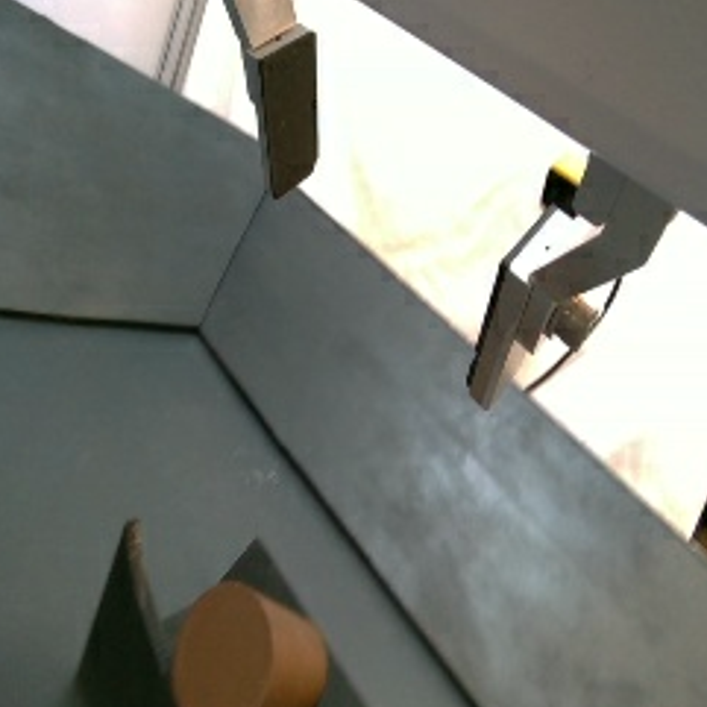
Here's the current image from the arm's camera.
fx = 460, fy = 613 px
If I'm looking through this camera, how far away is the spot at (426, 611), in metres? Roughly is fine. It's roughly 0.37 m from the lens.
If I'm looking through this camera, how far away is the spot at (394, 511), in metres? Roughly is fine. It's roughly 0.41 m from the lens.
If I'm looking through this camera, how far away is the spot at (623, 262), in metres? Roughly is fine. It's roughly 0.09 m from the lens.
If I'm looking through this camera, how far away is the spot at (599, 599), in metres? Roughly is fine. It's roughly 0.37 m from the lens.
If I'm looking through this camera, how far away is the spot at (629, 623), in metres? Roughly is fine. It's roughly 0.36 m from the lens.
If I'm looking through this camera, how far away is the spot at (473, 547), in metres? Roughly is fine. It's roughly 0.39 m from the lens.
